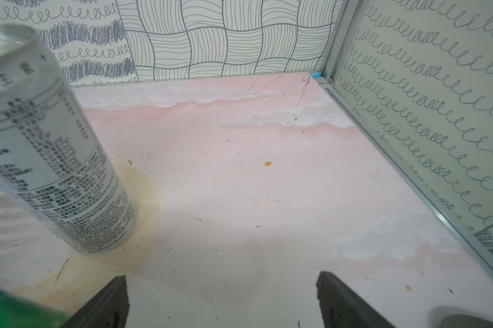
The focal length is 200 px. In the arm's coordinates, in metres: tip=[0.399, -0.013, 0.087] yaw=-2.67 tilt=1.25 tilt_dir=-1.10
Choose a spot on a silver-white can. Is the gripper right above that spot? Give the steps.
Silver-white can: pixel (10, 122)
Where the gripper would land: (221, 320)
Offset right in the image ≈ -0.090 m
Offset up in the image ≈ 0.041 m
Image right, in the arm's axes = (cos(yaw), sin(yaw)) = (cos(-2.67), sin(-2.67)) = (-0.891, -0.454)
Image up, in the arm's axes = (-sin(yaw), cos(yaw)) = (0.454, -0.891)
Move = offset right × image right + offset up × image up = -0.090 × (-0.891, -0.454) + 0.041 × (0.454, -0.891) = (0.099, 0.004) m
Goal = tip + move = (0.399, -0.013) + (0.099, 0.004) = (0.498, -0.009) m
Distance to move = √(0.099² + 0.004²) = 0.099 m
Lined up (within 0.02 m)? 0.099 ≥ 0.02, so no
